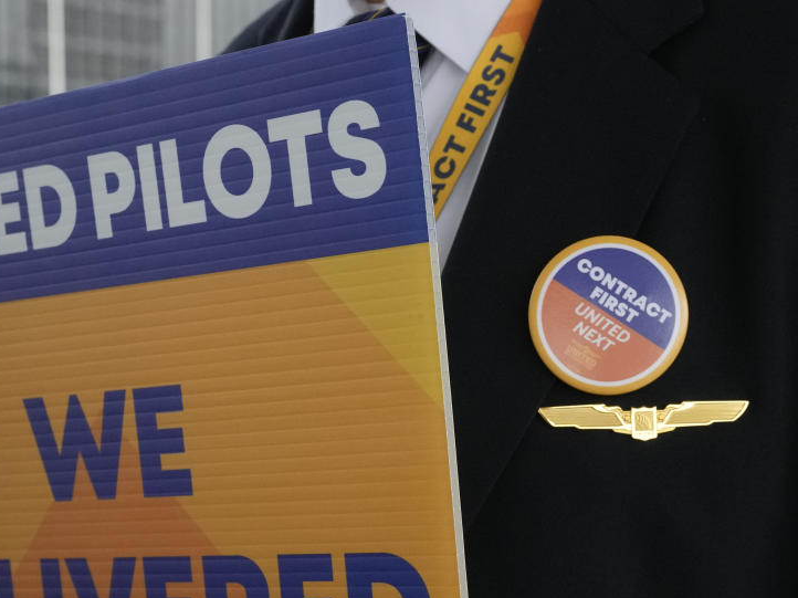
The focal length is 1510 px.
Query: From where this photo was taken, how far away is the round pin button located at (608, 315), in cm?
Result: Roughly 54.2 cm.
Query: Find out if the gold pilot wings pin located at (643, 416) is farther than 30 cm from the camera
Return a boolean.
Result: True
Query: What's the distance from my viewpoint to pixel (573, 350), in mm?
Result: The camera is 547 mm from pixel (573, 350).
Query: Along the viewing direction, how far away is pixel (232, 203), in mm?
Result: The depth is 507 mm.
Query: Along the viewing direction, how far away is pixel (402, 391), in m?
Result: Roughly 0.483 m.
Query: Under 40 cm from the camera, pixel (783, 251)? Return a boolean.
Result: False
